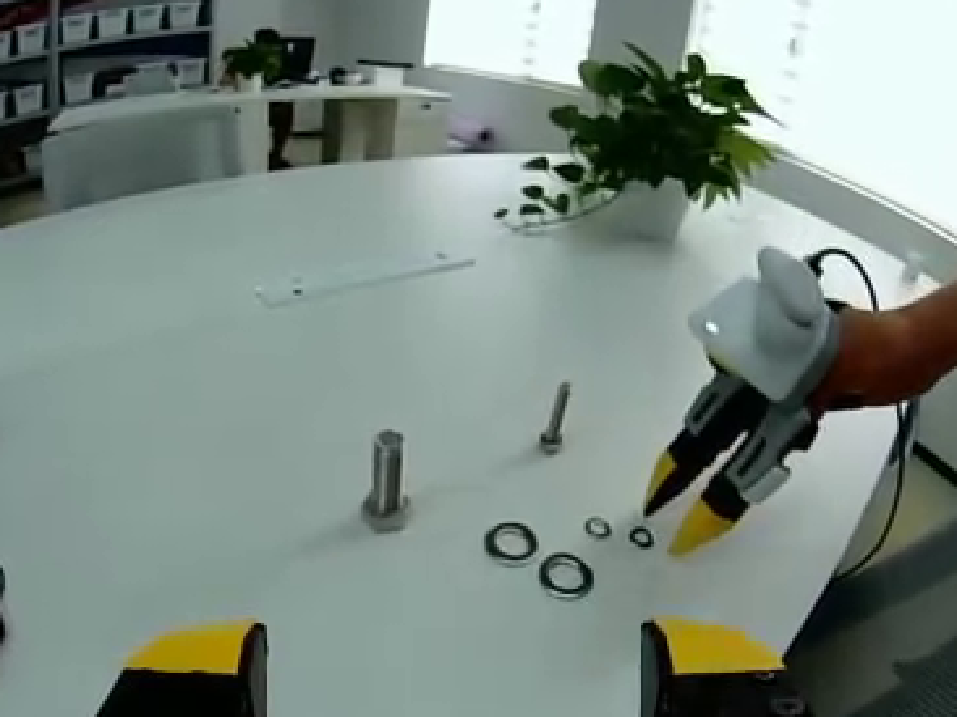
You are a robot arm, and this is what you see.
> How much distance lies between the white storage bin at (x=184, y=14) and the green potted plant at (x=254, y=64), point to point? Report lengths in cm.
189.3 cm
